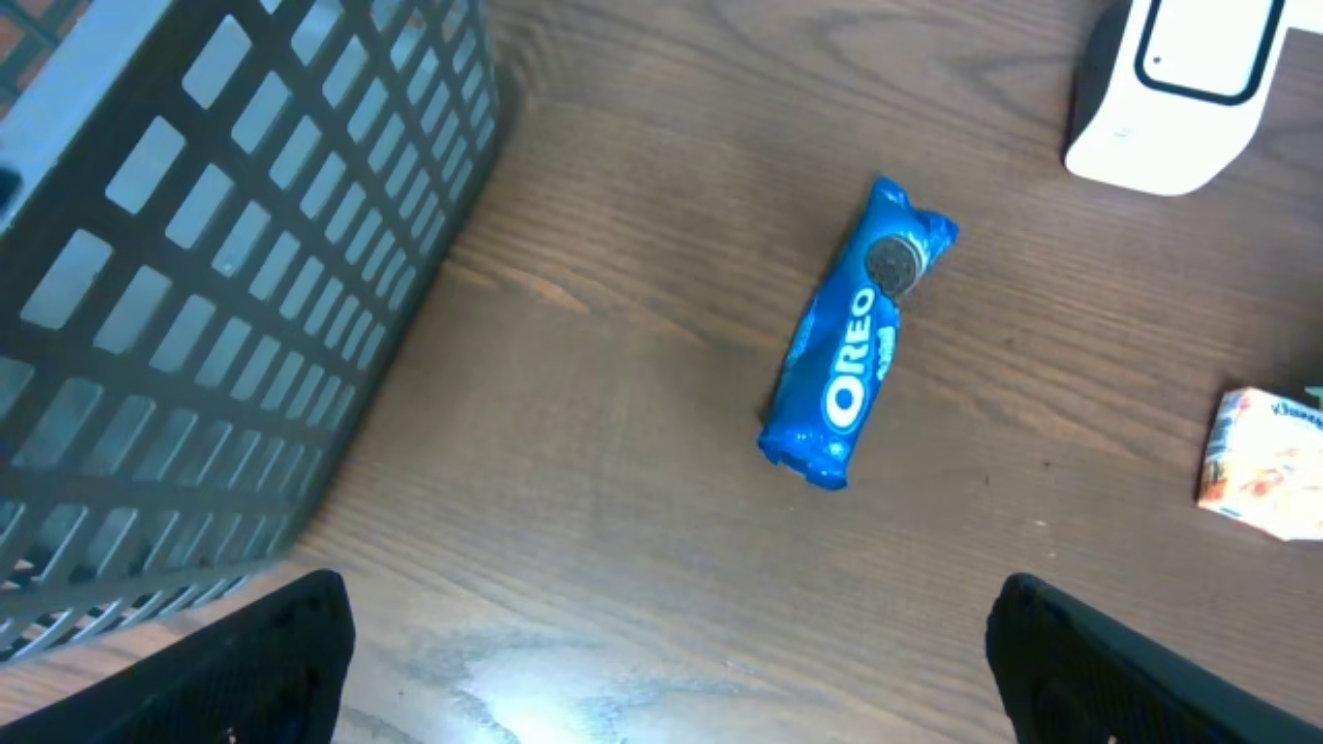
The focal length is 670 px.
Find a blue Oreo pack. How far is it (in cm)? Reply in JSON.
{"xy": [838, 360], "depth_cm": 38.4}
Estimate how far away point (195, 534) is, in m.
0.27
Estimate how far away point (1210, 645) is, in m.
0.37
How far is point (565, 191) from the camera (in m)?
0.45
